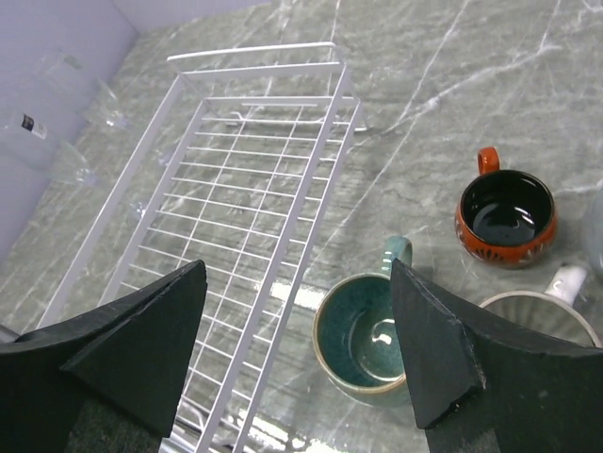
the red-brown mug near (506, 215) distance from lens ... 34.9 cm
estimated 3D distance, the teal mug near (363, 340) to the red-brown mug near (506, 215) ... 18.1 cm
foreground pick, the surface at (139, 242) vs the teal mug near (363, 340) ... the teal mug near (363, 340)
the surface at (184, 178) to the surface at (274, 295) straight line ... 26.7 cm
